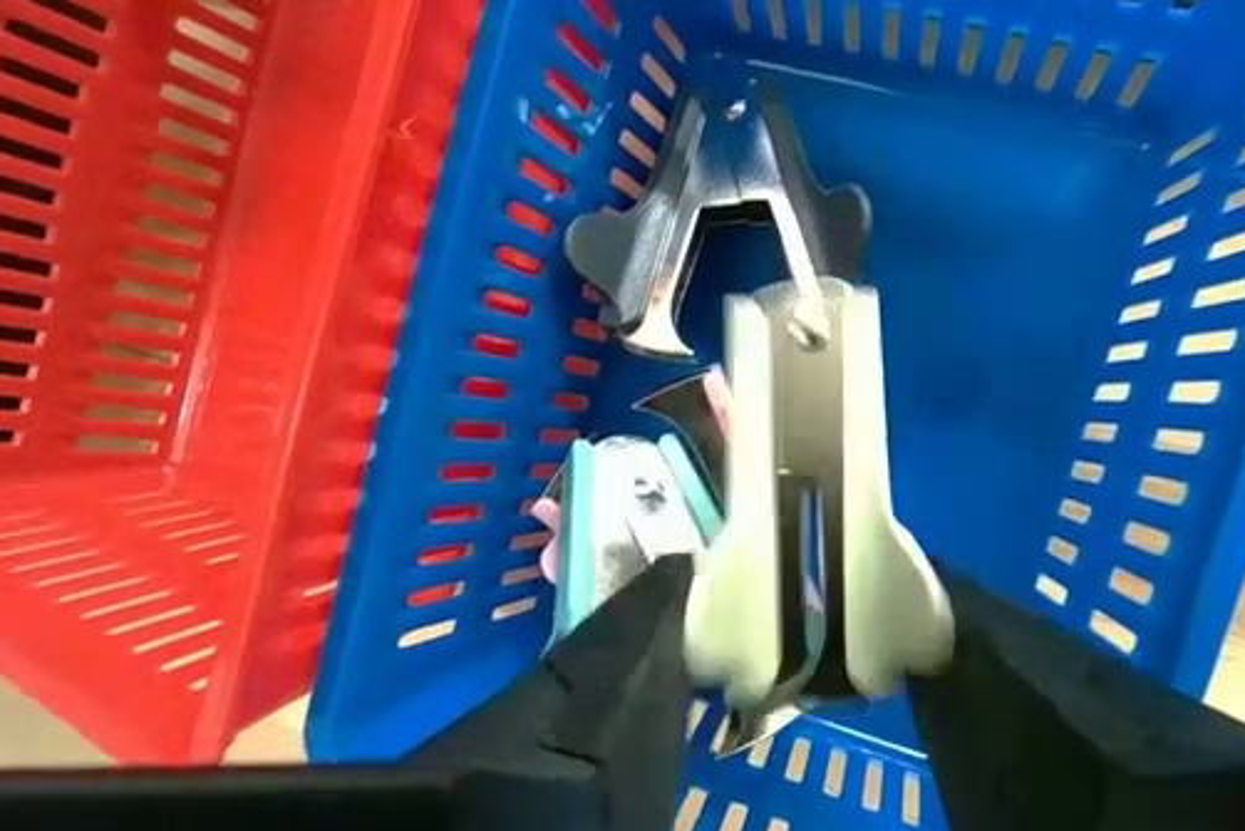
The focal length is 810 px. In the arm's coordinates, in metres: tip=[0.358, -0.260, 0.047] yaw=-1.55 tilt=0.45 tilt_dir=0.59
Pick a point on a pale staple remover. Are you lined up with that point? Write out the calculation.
Pale staple remover: at (792, 484)
Where the gripper would land: (807, 583)
Error right in the image ≈ 0.000 m
Error up in the image ≈ 0.014 m
Image right, in the arm's axes = (cos(yaw), sin(yaw)) = (cos(-1.55), sin(-1.55)) = (0.021, -1.000)
Image up, in the arm's axes = (-sin(yaw), cos(yaw)) = (1.000, 0.021)
Move = error right × image right + error up × image up = 0.000 × (0.021, -1.000) + 0.014 × (1.000, 0.021) = (0.014, 0.000) m
Target = tip + move = (0.358, -0.260) + (0.014, 0.000) = (0.372, -0.260) m
Length of the move = √(0.014² + 0.000²) = 0.014 m
Lined up (within 0.02 m)? 0.014 < 0.02, so yes
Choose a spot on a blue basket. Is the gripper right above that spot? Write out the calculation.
Blue basket: at (1161, 373)
Where the gripper would land: (807, 583)
Error right in the image ≈ 0.051 m
Error up in the image ≈ 0.030 m
Image right, in the arm's axes = (cos(yaw), sin(yaw)) = (cos(-1.55), sin(-1.55)) = (0.021, -1.000)
Image up, in the arm's axes = (-sin(yaw), cos(yaw)) = (1.000, 0.021)
Move = error right × image right + error up × image up = 0.051 × (0.021, -1.000) + 0.030 × (1.000, 0.021) = (0.031, -0.050) m
Target = tip + move = (0.358, -0.260) + (0.031, -0.050) = (0.389, -0.310) m
Length of the move = √(0.031² + (-0.050)²) = 0.059 m
Lined up (within 0.02 m)? 0.059 ≥ 0.02, so no
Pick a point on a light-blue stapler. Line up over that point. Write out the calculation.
Light-blue stapler: at (628, 507)
Where the gripper would land: (807, 583)
Error right in the image ≈ -0.032 m
Error up in the image ≈ 0.009 m
Image right, in the arm's axes = (cos(yaw), sin(yaw)) = (cos(-1.55), sin(-1.55)) = (0.021, -1.000)
Image up, in the arm's axes = (-sin(yaw), cos(yaw)) = (1.000, 0.021)
Move = error right × image right + error up × image up = -0.032 × (0.021, -1.000) + 0.009 × (1.000, 0.021) = (0.008, 0.032) m
Target = tip + move = (0.358, -0.260) + (0.008, 0.032) = (0.366, -0.228) m
Length of the move = √(0.008² + 0.032²) = 0.033 m
Lined up before the move (within 0.02 m)? 0.033 ≥ 0.02, so no
